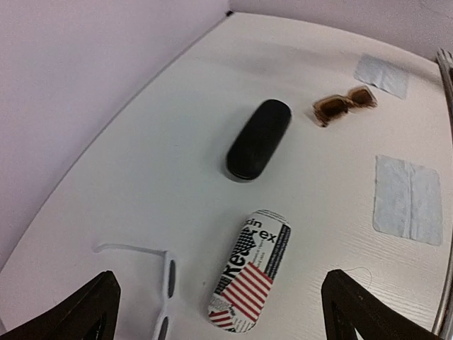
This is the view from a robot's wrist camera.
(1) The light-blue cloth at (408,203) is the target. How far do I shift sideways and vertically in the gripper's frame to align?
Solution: You'd move 288 mm to the right and 88 mm down.
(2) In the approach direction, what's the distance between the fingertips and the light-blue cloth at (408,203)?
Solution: Estimated 176 mm.
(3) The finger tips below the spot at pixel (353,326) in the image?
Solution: No.
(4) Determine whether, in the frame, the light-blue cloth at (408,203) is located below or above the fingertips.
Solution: The light-blue cloth at (408,203) appears above the fingertips in the frame.
